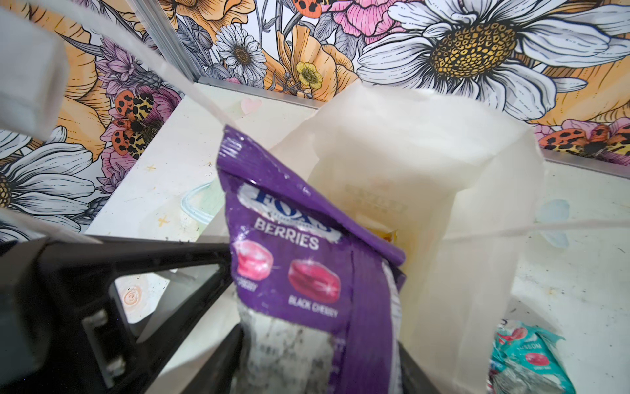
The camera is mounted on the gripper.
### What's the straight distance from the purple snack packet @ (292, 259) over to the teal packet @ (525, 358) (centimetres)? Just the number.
33.3

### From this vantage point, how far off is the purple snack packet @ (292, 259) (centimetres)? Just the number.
7.8

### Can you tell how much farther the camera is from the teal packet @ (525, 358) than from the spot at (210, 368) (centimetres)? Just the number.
18.1

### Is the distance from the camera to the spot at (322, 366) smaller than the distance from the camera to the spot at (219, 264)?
Yes.

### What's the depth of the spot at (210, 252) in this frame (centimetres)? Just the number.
11.8

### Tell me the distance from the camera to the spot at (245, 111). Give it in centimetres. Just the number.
52.3

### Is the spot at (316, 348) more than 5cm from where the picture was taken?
Yes.

